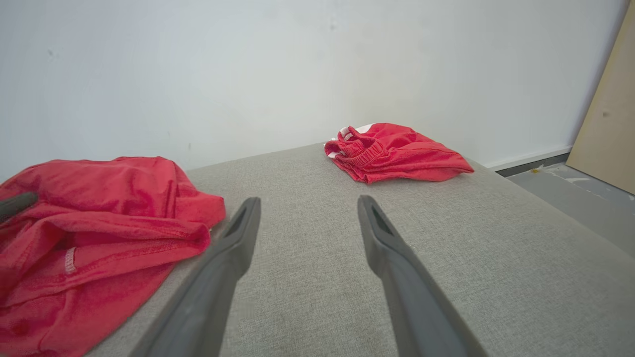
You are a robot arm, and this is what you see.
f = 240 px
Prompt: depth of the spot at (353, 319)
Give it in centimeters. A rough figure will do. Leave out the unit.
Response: 18

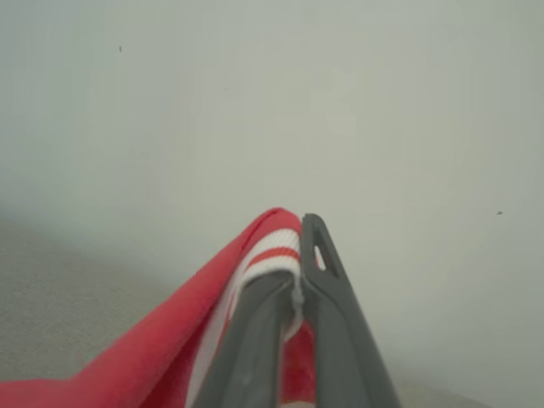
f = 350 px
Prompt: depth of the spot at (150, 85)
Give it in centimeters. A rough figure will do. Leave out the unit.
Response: 52

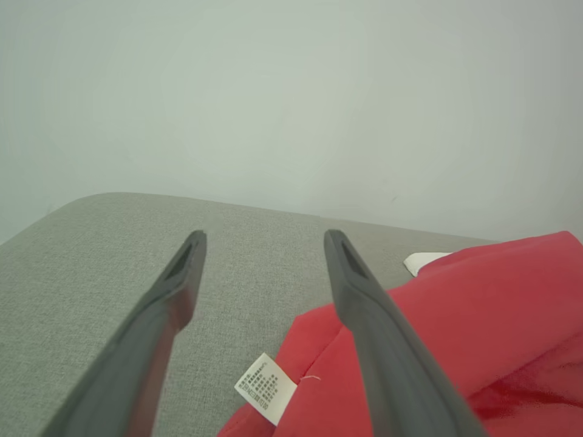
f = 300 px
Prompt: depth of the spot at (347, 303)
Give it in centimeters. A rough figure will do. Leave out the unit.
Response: 8

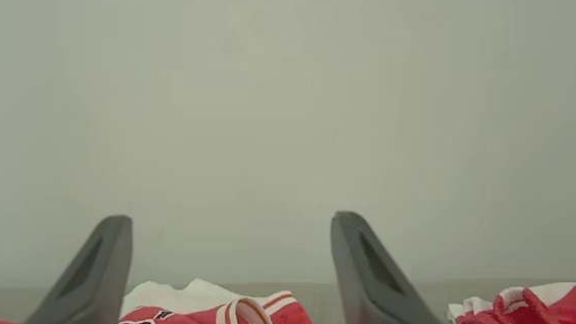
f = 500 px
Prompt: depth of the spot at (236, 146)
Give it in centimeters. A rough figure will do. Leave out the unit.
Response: 58

